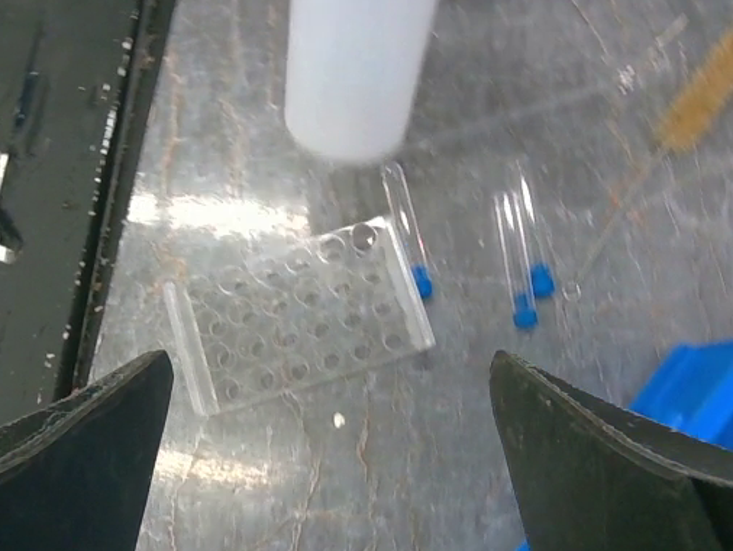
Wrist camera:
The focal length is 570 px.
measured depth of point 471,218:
0.35 metres
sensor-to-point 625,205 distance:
0.36 metres
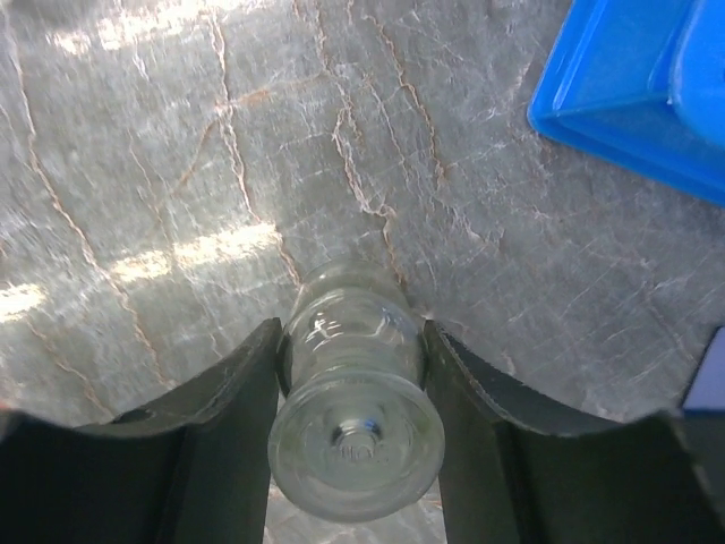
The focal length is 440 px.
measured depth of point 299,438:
0.10 metres
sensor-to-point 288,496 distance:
0.10 metres
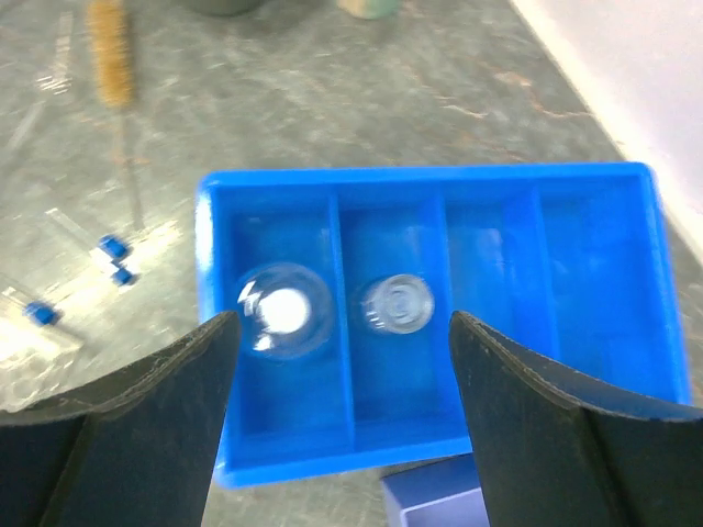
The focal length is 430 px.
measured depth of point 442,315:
0.34 metres
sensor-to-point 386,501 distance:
0.35 metres
